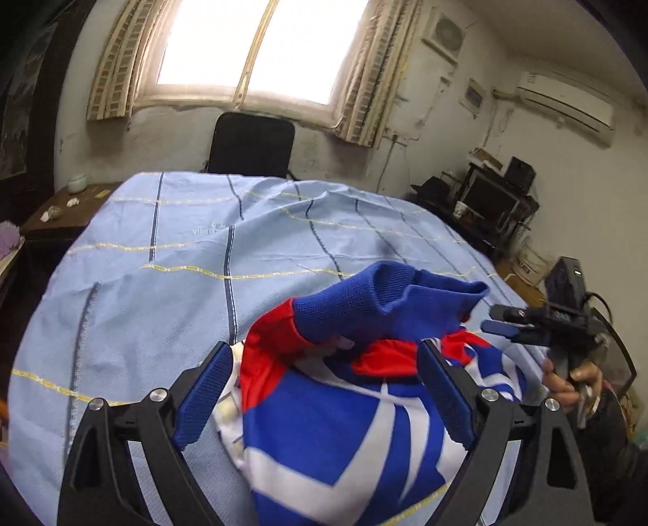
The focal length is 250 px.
With the spot at pixel [135, 400] set to zero depth, the spot at pixel [145, 209] sits at 8.0 inches.
The distance between the camera and the spot at pixel [308, 248] comes out to 15.8 inches.
Between the spot at pixel [135, 400] and the spot at pixel [373, 114], the distance is 55.0 inches.
